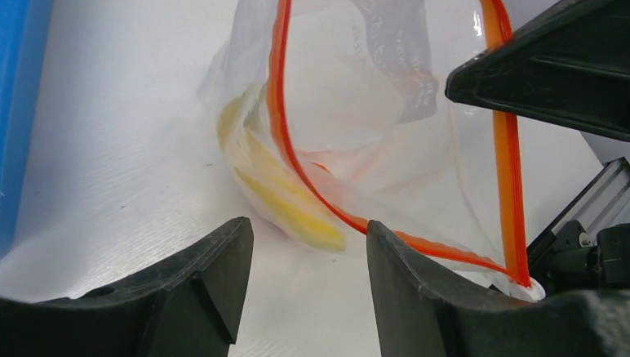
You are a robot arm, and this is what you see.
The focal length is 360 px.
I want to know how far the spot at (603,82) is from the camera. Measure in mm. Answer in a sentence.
Seen from the camera, the spot at (603,82) lies at a depth of 145 mm.
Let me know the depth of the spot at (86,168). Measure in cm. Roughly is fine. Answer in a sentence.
The z-distance from the camera to the spot at (86,168) is 33 cm.
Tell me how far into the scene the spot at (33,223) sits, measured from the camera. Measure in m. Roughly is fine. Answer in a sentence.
The estimated depth of the spot at (33,223) from the camera is 0.30 m.
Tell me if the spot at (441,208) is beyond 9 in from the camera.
yes
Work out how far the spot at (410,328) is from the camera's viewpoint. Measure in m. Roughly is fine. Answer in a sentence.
The camera sees the spot at (410,328) at a depth of 0.07 m.
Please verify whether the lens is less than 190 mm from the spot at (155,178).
no
